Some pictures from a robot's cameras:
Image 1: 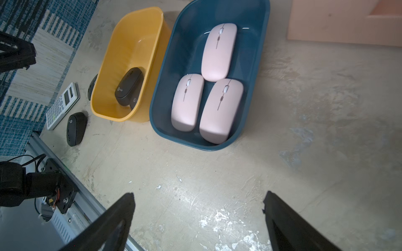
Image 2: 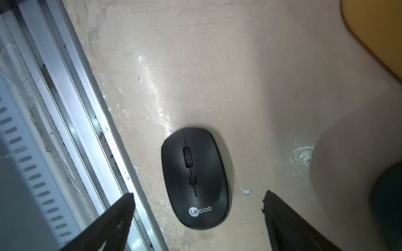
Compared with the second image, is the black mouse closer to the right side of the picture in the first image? no
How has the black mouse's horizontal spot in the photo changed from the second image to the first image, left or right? left
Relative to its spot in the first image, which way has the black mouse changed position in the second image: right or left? right
